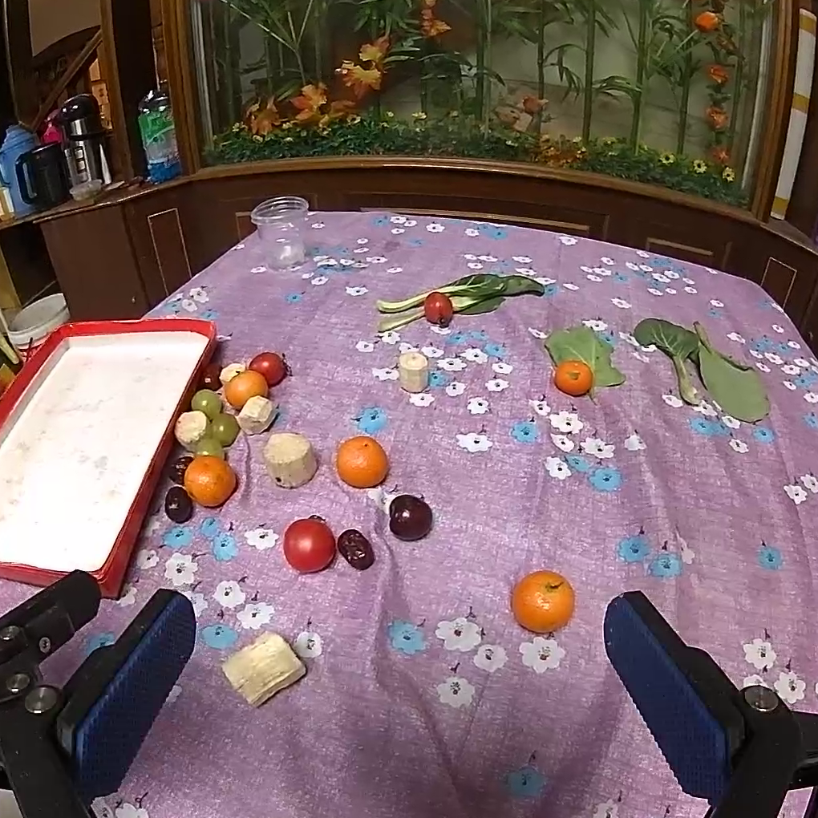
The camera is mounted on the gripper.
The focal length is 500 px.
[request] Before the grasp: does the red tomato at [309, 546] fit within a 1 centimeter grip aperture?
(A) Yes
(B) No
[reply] B
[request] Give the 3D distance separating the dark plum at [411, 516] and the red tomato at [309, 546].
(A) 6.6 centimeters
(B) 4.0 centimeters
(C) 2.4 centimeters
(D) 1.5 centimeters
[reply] A
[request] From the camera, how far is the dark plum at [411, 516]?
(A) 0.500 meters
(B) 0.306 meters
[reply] B
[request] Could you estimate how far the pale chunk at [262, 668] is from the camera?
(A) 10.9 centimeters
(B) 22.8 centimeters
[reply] B
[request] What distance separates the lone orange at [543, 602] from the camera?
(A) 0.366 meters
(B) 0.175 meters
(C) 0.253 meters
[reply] C
